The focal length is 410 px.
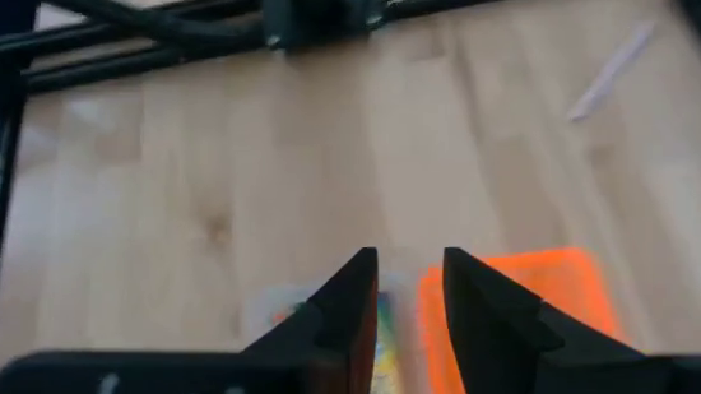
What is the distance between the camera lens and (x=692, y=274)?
1.053 ft

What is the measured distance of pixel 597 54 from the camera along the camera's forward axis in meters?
0.400

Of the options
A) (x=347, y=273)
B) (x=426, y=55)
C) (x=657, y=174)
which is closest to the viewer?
(x=347, y=273)

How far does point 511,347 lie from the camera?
0.212 ft

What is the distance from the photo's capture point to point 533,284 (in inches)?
12.92

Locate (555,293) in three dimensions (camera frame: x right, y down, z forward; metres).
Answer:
(0.164, 0.078, 0.323)

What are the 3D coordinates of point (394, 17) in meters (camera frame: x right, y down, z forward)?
(0.048, -0.193, 0.443)

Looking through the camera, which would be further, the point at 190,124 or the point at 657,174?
the point at 190,124

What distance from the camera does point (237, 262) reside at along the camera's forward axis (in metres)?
0.372

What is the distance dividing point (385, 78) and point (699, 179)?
0.974ft

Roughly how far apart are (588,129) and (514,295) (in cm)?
36.2

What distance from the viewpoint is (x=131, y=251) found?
38.8cm

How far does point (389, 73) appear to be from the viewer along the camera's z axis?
422 millimetres

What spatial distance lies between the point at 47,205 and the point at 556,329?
0.486 meters

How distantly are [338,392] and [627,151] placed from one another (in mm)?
400

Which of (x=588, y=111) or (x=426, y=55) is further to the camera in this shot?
(x=426, y=55)

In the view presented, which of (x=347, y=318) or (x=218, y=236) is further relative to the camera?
(x=218, y=236)

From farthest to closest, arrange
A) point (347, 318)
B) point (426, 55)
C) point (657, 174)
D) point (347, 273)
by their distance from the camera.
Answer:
1. point (426, 55)
2. point (657, 174)
3. point (347, 273)
4. point (347, 318)

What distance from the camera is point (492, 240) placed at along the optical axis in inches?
13.81

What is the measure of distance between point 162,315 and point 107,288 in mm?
61

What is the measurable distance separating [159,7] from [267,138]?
0.216 m

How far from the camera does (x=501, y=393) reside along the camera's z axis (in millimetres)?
69

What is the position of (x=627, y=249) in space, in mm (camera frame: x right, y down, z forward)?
(232, 44, 334)
